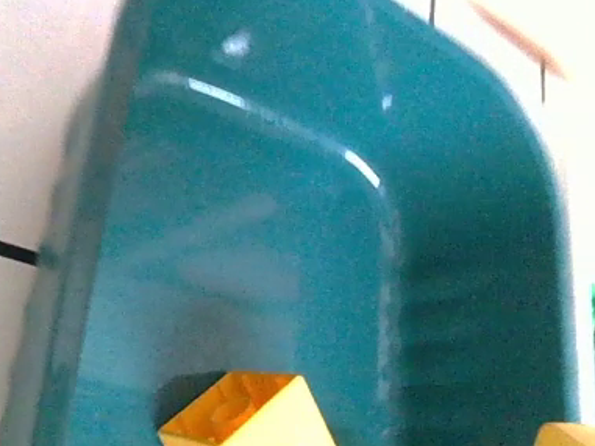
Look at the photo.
Operator: depth of the spot at (519, 200)
Robot: About 224 mm.
Operator: how far away is the spot at (75, 60) from the camera in this shot
Robot: Roughly 181 mm from the viewpoint.
Operator: What distance is there between the spot at (80, 253) and the spot at (224, 25)?
Robot: About 98 mm apart.
